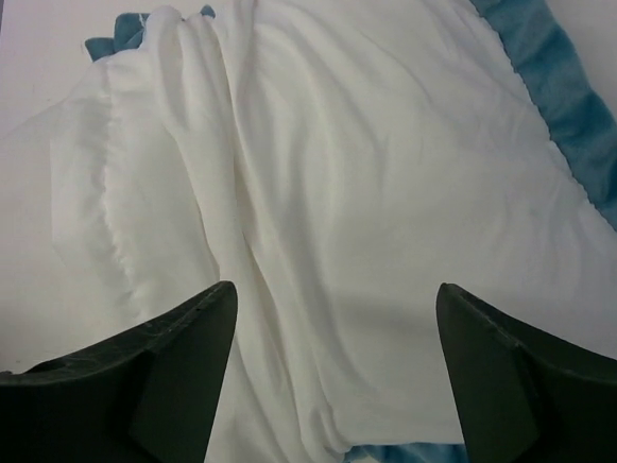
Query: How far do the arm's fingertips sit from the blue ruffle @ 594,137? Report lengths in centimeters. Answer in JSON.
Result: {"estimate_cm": 19.3}
